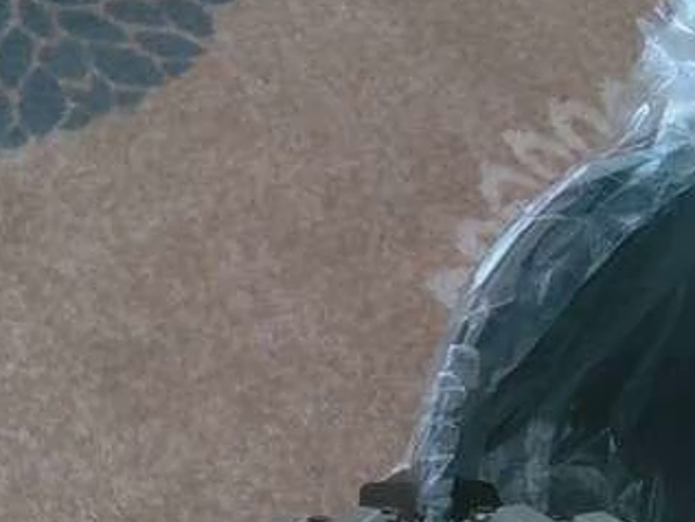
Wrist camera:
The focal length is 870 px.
**Question:** In this image, which is closer: the surface at (415,60) or the surface at (553,380)?
A. the surface at (415,60)
B. the surface at (553,380)
**Answer:** B

**Question:** I want to know how far the surface at (415,60) is from the surface at (507,108).
A. 8.0 centimetres
B. 16.5 centimetres
**Answer:** A

**Question:** Please report the distance between the lens and the surface at (393,110).
A. 259.4 centimetres
B. 62.5 centimetres
C. 127.4 centimetres
**Answer:** B

**Question:** Give an estimate of the distance between the surface at (500,3) and the surface at (393,110).
A. 5.1 centimetres
B. 14.8 centimetres
C. 8.7 centimetres
D. 25.2 centimetres
**Answer:** B

**Question:** Give me the depth of the surface at (108,167).
A. 58.9 centimetres
B. 38.7 centimetres
**Answer:** A

**Question:** how far is the surface at (108,167) from the surface at (365,33) in real life
A. 22.0 centimetres
B. 33.1 centimetres
C. 49.8 centimetres
**Answer:** A

